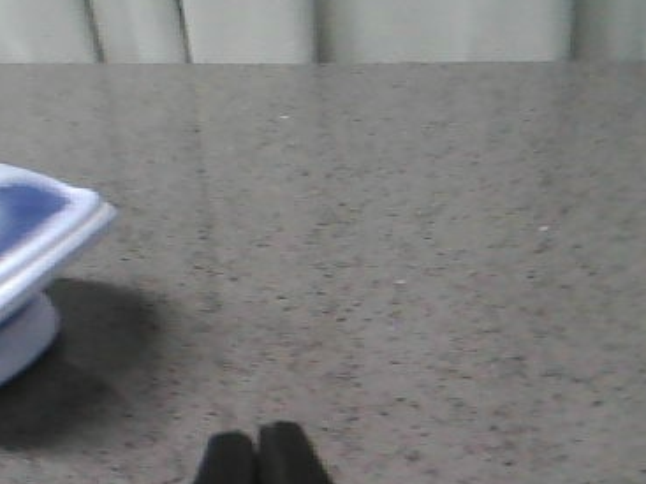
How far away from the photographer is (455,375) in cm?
32.4

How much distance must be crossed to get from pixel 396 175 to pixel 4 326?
0.23 metres

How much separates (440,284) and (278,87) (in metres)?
0.25

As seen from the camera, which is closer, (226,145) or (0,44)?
(226,145)

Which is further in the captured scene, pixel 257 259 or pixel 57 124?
pixel 57 124

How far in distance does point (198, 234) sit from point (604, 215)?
19.3cm

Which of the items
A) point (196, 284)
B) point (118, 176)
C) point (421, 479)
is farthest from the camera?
point (118, 176)

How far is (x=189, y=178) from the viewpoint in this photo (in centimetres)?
47.9

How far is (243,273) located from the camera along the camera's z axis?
1.291 ft

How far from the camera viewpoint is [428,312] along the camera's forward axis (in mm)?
359

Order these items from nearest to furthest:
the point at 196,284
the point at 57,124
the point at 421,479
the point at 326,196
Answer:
the point at 421,479
the point at 196,284
the point at 326,196
the point at 57,124

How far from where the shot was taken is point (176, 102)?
57.5 centimetres

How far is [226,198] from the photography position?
45.6 cm

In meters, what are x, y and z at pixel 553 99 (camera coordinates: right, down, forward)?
(0.136, -0.084, 0.527)

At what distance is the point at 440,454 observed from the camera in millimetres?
291

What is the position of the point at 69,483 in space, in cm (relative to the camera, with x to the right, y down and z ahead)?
(-8.7, 8.3, 28.9)

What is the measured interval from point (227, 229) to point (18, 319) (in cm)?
13.0

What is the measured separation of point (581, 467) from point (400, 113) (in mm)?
290

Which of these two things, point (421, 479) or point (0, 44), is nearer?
point (421, 479)

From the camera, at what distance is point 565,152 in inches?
18.47

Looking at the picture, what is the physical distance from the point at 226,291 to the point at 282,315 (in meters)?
0.03

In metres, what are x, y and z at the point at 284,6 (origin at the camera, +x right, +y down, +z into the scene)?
(-0.027, -0.163, 0.601)

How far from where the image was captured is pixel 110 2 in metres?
0.63
